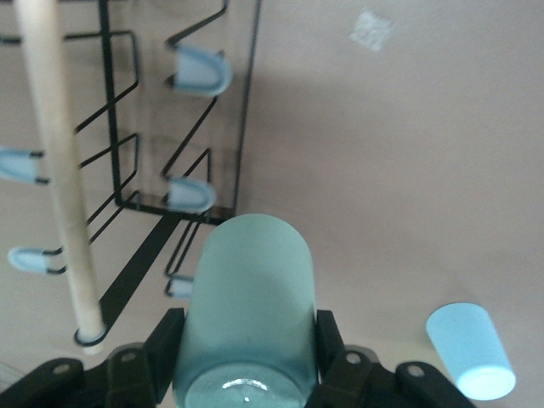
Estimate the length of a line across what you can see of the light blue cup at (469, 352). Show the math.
Real span ≈ 6.6 cm
Endpoints: (445, 365), (499, 338)
Span in the image = √((499 − 445)² + (365 − 338)²) = 60 px
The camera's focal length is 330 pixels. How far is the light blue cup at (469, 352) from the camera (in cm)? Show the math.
Distance from the camera = focal length × real span / span in the image = 330 × 6.6 / 60 = 36.3 cm
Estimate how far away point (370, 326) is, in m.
0.430
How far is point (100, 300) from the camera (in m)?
0.237
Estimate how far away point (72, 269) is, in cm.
18.7
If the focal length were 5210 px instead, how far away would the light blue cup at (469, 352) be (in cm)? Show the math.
Distance from the camera = focal length × real span / span in the image = 5210 × 6.6 / 60 = 573.1 cm
